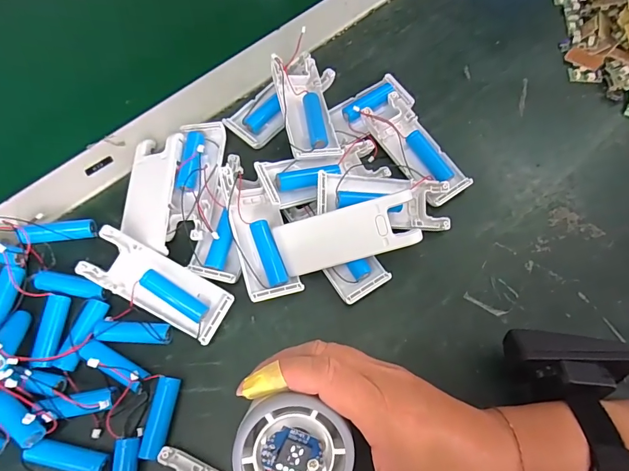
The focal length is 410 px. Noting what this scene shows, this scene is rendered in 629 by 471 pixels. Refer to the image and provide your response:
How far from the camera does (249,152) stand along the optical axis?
1.165 feet

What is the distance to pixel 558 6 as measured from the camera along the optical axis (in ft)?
1.364

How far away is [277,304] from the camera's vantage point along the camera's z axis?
12.00 inches

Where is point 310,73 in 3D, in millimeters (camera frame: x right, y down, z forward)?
(-2, -140, 365)

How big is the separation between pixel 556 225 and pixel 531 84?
14.8cm

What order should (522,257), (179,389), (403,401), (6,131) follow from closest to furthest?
1. (403,401)
2. (179,389)
3. (522,257)
4. (6,131)

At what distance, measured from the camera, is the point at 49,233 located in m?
0.310

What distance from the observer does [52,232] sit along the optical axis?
0.311m

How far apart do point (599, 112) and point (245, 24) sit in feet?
1.591

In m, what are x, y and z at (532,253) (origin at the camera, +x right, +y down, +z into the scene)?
(0.174, 0.014, 0.313)

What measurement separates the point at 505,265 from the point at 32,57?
0.668 metres

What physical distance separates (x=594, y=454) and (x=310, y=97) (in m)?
0.311

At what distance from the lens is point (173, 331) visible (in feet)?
0.973

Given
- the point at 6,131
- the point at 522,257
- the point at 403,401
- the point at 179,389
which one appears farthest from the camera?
the point at 6,131

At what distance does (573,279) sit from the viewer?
30.0cm

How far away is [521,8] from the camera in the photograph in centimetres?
41.8

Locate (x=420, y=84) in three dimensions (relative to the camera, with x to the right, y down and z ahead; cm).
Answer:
(10.0, -14.0, 38.3)

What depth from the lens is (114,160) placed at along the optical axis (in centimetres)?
35.8

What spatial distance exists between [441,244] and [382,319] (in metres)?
0.078

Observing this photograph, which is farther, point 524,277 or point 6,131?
point 6,131

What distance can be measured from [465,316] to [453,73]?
0.235 m

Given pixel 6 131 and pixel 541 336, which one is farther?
pixel 6 131
